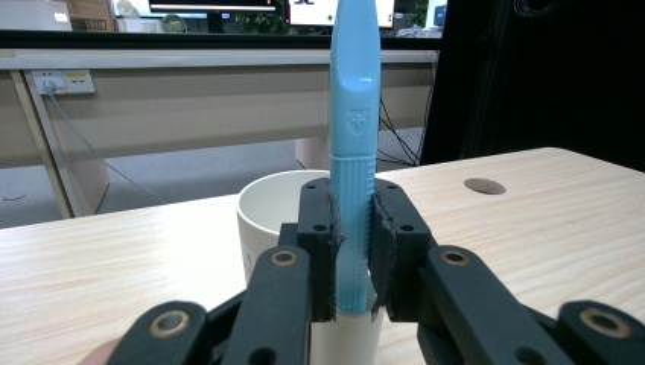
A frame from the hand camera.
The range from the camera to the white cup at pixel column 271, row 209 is 20 cm.
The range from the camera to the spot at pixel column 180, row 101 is 140 cm.
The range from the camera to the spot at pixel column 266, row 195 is 19 cm.
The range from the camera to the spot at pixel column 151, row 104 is 137 cm.
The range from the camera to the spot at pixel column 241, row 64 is 140 cm.
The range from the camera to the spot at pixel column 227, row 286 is 25 cm.
